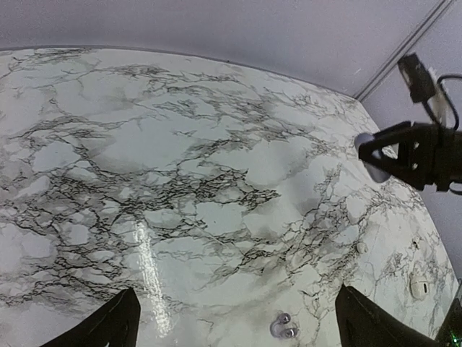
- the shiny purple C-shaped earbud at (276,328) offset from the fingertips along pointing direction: 7.6 centimeters.
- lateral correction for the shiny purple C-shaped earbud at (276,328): Right.
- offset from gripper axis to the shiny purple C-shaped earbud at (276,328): 4.3 centimeters to the right, 15.4 centimeters down.
